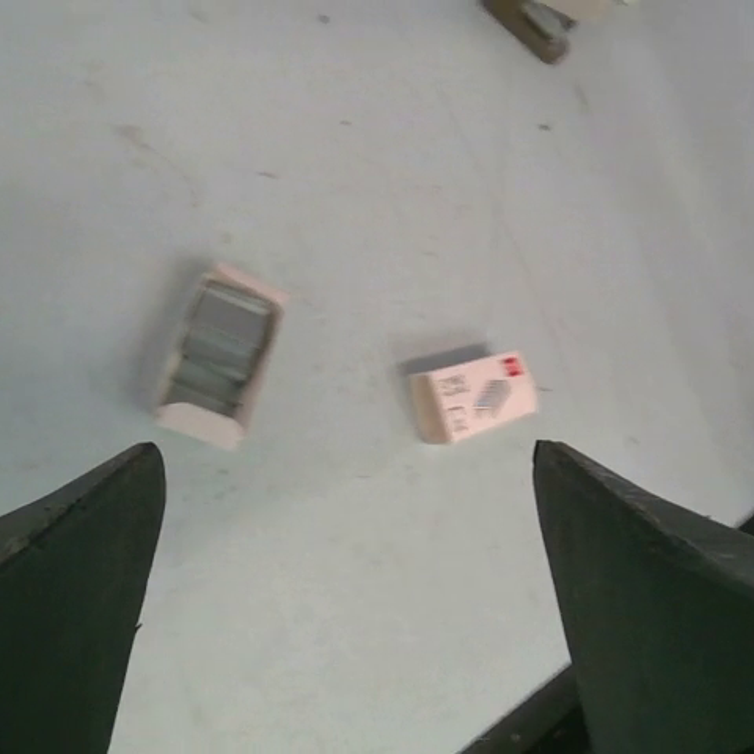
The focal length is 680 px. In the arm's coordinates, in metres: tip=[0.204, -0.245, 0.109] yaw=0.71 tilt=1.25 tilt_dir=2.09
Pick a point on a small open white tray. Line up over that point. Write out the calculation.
Small open white tray: at (198, 418)
Where the gripper would land: (205, 512)
Error right in the image ≈ -0.011 m
Error up in the image ≈ 0.028 m
Image right, in the arm's axes = (cos(yaw), sin(yaw)) = (cos(0.71), sin(0.71)) = (0.758, 0.652)
Image up, in the arm's axes = (-sin(yaw), cos(yaw)) = (-0.652, 0.758)
Move = error right × image right + error up × image up = -0.011 × (0.758, 0.652) + 0.028 × (-0.652, 0.758) = (-0.027, 0.014) m
Target = tip + move = (0.204, -0.245) + (-0.027, 0.014) = (0.177, -0.231) m
Distance to move = √((-0.027)² + 0.014²) = 0.030 m
Lined up before moving (within 0.02 m)? 0.030 ≥ 0.02, so no
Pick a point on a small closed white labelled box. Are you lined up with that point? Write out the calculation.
Small closed white labelled box: at (476, 395)
Where the gripper would land: (205, 512)
Error right in the image ≈ 0.107 m
Error up in the image ≈ 0.053 m
Image right, in the arm's axes = (cos(yaw), sin(yaw)) = (cos(0.71), sin(0.71)) = (0.758, 0.652)
Image up, in the arm's axes = (-sin(yaw), cos(yaw)) = (-0.652, 0.758)
Move = error right × image right + error up × image up = 0.107 × (0.758, 0.652) + 0.053 × (-0.652, 0.758) = (0.047, 0.110) m
Target = tip + move = (0.204, -0.245) + (0.047, 0.110) = (0.251, -0.135) m
Distance to move = √(0.047² + 0.110²) = 0.120 m
Lined up (within 0.02 m)? 0.120 ≥ 0.02, so no
